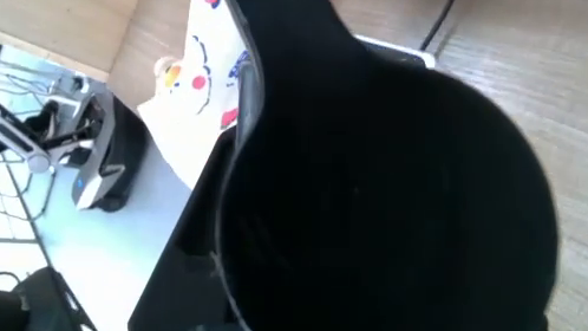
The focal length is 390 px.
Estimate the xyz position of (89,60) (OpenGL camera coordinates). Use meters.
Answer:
(-0.392, 0.201, -0.709)

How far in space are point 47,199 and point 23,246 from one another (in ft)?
1.110

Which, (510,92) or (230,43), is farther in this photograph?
(230,43)

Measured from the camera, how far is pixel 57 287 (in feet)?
1.630

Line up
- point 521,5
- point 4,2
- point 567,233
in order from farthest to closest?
point 4,2, point 521,5, point 567,233

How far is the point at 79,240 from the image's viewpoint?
2.117 meters

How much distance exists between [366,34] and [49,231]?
8.658ft

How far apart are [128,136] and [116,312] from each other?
0.824m

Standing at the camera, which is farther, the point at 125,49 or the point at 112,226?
the point at 112,226

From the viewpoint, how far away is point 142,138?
1858 millimetres

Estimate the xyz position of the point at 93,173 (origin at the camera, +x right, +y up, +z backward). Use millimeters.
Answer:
(-953, -35, -1781)

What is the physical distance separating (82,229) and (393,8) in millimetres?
2246

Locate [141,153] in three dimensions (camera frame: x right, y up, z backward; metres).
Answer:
(-0.766, 0.065, -1.887)

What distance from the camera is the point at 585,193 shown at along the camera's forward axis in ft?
0.836

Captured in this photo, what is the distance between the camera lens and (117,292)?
1778 mm

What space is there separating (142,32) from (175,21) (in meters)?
0.109

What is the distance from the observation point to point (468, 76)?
1.035 ft

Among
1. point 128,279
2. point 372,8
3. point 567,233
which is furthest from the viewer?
point 128,279

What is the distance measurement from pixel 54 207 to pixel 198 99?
2.541 meters

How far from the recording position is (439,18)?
0.338 metres

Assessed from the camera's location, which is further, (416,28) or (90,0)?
(90,0)

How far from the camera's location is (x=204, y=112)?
0.384 m

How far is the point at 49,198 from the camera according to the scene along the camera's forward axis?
251.0 cm
